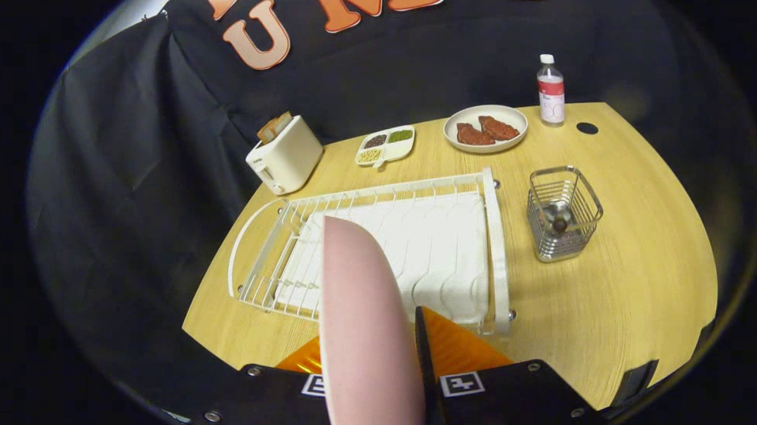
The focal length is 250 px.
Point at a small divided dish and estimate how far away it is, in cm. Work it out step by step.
Position in the image: (386, 144)
Edge pixels: (354, 156), (415, 136)
Size in the image = √((415 − 354)² + (156 − 136)²) = 64 px
Real size ≈ 16.7 cm
Depth = focal length × real size ÷ size in the image = 250 × 16.7 ÷ 64 = 65.2 cm
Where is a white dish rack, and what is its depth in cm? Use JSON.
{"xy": [431, 218], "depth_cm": 40.7}
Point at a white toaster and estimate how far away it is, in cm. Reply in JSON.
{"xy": [282, 160], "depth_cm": 57.1}
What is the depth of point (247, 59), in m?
0.650
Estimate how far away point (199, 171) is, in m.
0.817
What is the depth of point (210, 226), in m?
0.879
